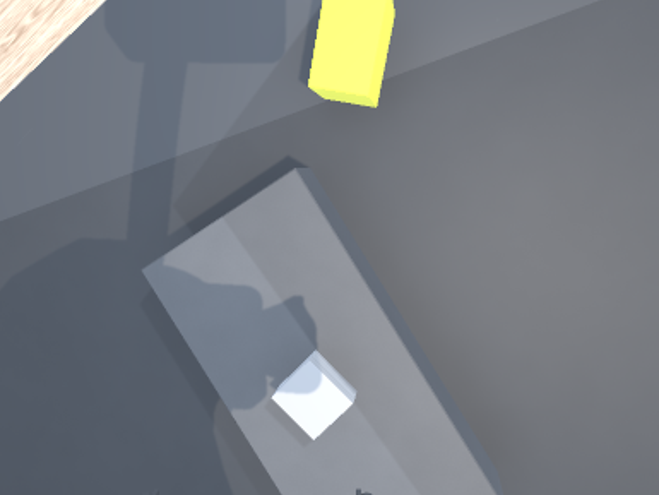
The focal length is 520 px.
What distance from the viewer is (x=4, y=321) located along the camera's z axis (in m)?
0.357

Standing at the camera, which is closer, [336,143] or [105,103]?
[336,143]

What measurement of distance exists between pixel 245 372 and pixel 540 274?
0.569ft

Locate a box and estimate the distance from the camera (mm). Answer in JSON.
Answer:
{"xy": [336, 307], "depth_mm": 273}

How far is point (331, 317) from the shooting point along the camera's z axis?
275mm

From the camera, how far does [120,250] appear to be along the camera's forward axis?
334 mm

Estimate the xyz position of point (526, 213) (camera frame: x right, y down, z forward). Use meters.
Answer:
(0.109, -0.019, 0.287)

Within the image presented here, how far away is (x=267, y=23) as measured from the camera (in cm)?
29.7

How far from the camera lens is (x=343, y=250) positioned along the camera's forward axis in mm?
268

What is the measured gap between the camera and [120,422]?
352mm

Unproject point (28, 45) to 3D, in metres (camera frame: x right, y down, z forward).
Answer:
(-0.783, -0.525, 1.334)

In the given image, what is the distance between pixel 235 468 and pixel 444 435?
0.148m

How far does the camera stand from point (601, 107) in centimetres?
27.3

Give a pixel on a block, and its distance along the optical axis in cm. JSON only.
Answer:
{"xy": [315, 394], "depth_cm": 26.6}

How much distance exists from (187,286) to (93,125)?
12.8 centimetres

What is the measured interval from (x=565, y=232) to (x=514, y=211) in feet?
0.097

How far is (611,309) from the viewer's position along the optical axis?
286 millimetres
